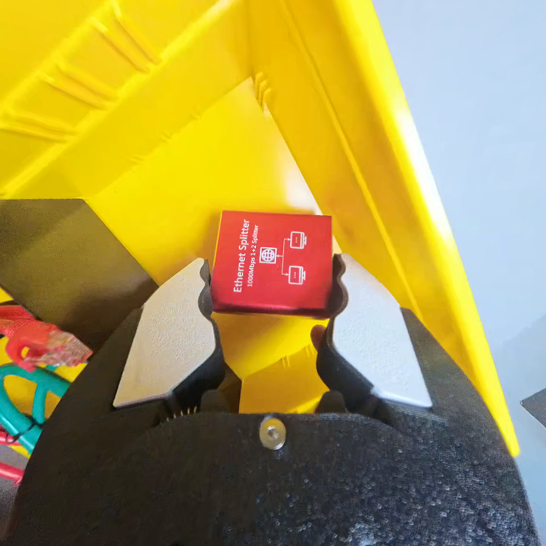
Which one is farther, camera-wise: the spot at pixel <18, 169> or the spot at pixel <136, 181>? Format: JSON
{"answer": "spot at pixel <136, 181>"}
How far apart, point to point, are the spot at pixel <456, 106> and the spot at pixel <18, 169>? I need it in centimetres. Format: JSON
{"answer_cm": 23.1}
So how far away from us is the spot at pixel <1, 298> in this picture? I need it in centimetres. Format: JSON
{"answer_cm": 17.8}
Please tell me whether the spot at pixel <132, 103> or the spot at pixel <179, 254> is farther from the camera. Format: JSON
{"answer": "spot at pixel <179, 254>"}
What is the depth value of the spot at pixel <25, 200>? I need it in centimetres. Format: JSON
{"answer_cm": 11.5}
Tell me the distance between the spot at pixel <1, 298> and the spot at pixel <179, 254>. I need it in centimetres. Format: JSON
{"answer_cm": 14.6}
